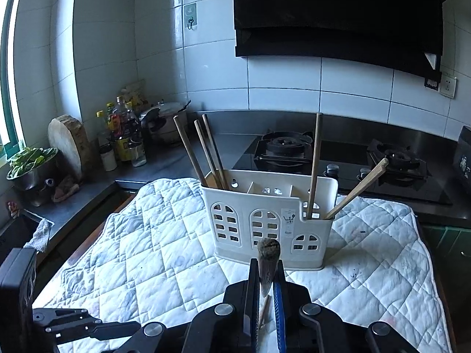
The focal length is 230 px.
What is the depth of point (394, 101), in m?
0.808
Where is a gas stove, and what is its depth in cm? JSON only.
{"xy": [287, 152], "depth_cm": 76.1}
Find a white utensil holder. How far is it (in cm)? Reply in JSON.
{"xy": [262, 204], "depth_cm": 29.9}
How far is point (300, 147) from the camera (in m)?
0.748
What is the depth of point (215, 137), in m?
1.033
